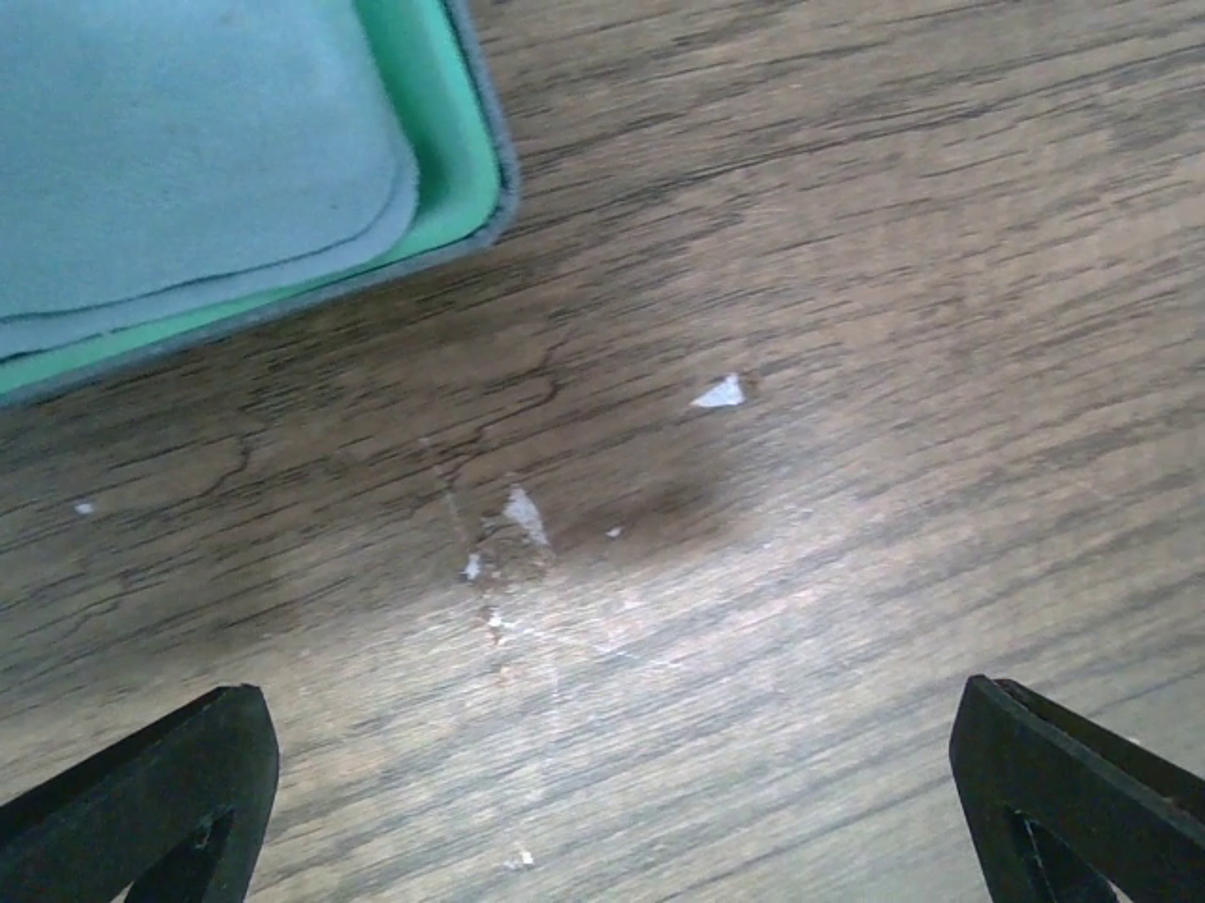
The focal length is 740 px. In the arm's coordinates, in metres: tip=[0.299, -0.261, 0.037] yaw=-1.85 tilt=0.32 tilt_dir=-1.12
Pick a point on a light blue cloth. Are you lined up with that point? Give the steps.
Light blue cloth: pixel (208, 151)
Spot straight below the gripper: (572, 630)
Gap right in the image ≈ -0.045 m
Gap up in the image ≈ 0.072 m
Image right, in the arm's axes = (cos(yaw), sin(yaw)) = (cos(-1.85), sin(-1.85)) = (-0.276, -0.961)
Image up, in the arm's axes = (-sin(yaw), cos(yaw)) = (0.961, -0.276)
Move = gap right × image right + gap up × image up = -0.045 × (-0.276, -0.961) + 0.072 × (0.961, -0.276) = (0.082, 0.023) m
Goal = tip + move = (0.299, -0.261) + (0.082, 0.023) = (0.381, -0.238) m
Distance to move = √(0.082² + 0.023²) = 0.085 m
Lined up (within 0.02 m)? 0.085 ≥ 0.02, so no
